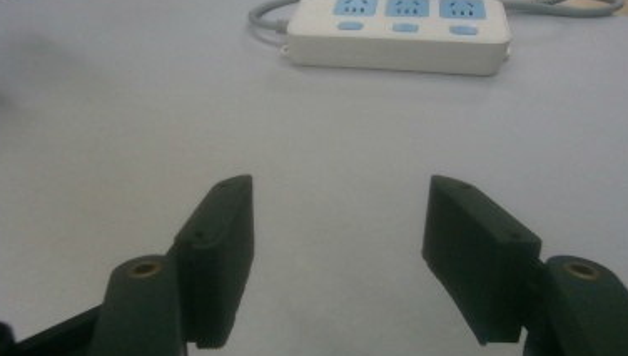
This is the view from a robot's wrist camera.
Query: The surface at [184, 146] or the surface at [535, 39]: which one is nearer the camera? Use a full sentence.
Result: Comparing the surface at [184, 146] and the surface at [535, 39], the smaller distance from the camera belongs to the surface at [184, 146].
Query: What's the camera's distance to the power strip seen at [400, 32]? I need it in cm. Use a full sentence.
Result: Looking through the camera, the power strip seen at [400, 32] is about 27.0 cm away.
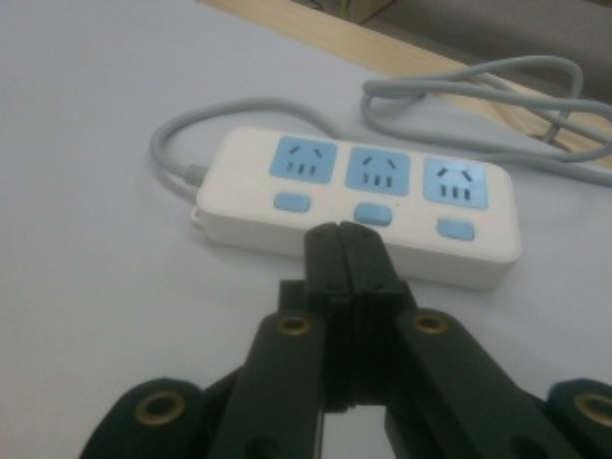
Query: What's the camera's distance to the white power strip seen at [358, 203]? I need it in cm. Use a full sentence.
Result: Looking through the camera, the white power strip seen at [358, 203] is about 21.6 cm away.
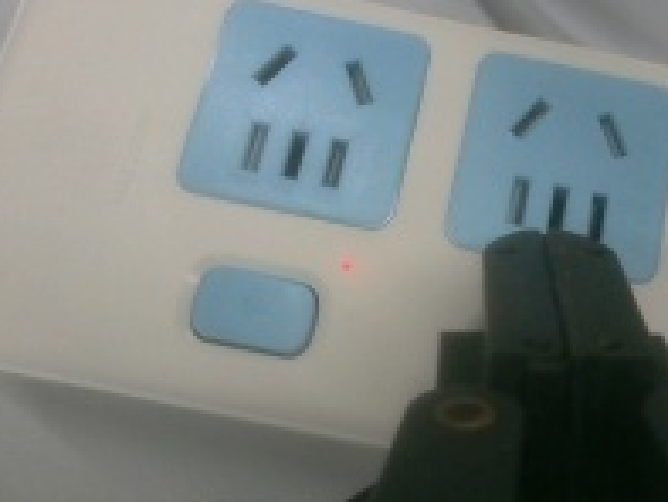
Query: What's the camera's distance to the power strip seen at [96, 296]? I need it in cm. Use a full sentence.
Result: Looking through the camera, the power strip seen at [96, 296] is about 11.7 cm away.
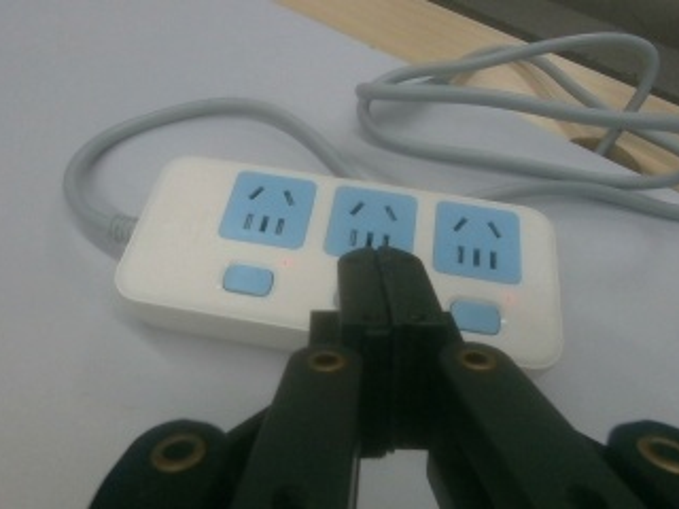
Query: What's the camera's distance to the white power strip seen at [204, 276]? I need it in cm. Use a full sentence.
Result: Looking through the camera, the white power strip seen at [204, 276] is about 17.1 cm away.
